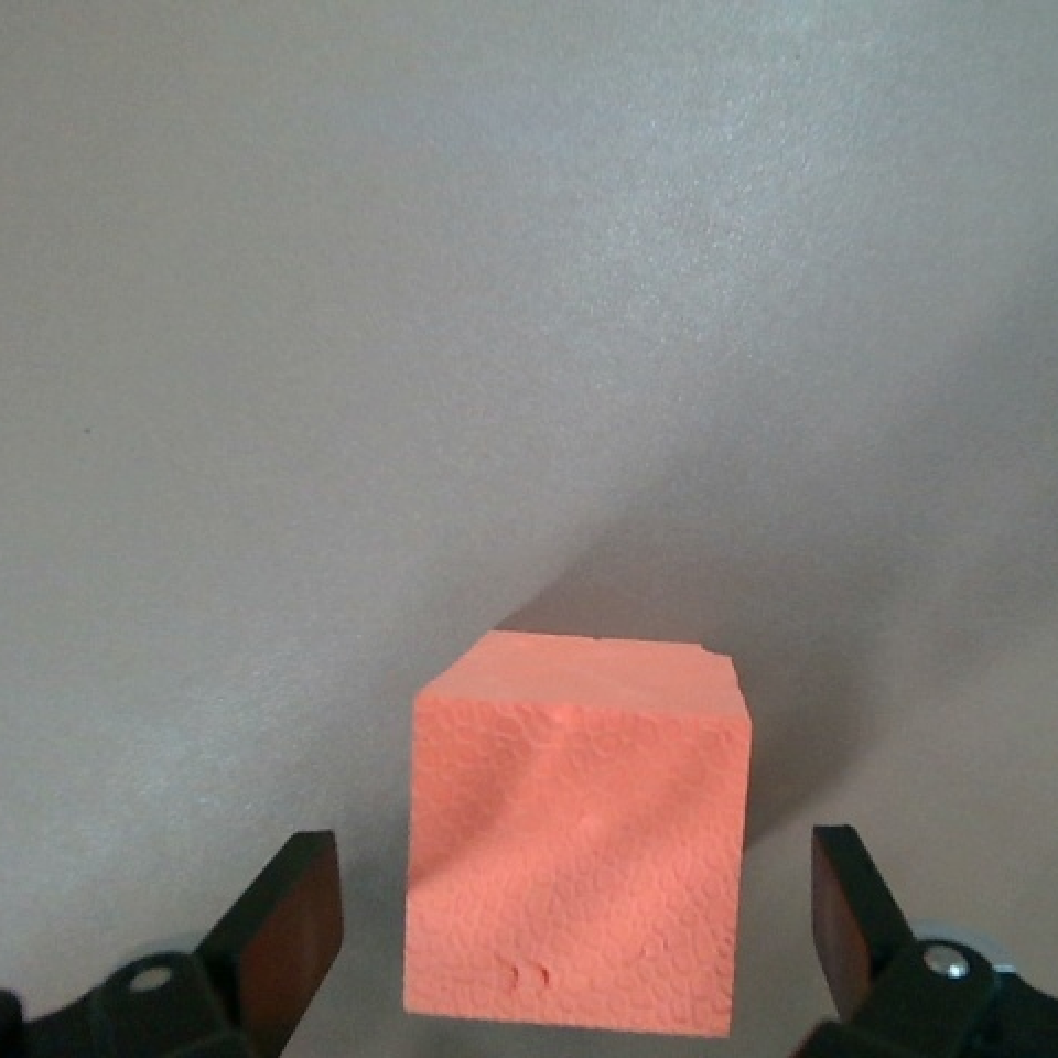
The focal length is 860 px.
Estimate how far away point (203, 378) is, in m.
0.20
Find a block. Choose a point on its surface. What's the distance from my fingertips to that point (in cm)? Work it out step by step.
Where the fingertips would meet: pixel (576, 842), depth ≈ 16.4 cm
Block: pixel (580, 765), depth ≈ 15.0 cm
Forward = object depth − fingertip depth = 15.0 − 16.4 = -1.4 cm
Right of the fingertips ≈ 0.2 cm
Down from the fingertips ≈ -1.9 cm
Straight-line distance = √(forward² + right² + down²) = √((-1.4)² + 0.2² + (-1.9)²) = 2.4 cm
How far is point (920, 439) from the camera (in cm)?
20.0
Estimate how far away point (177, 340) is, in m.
0.20
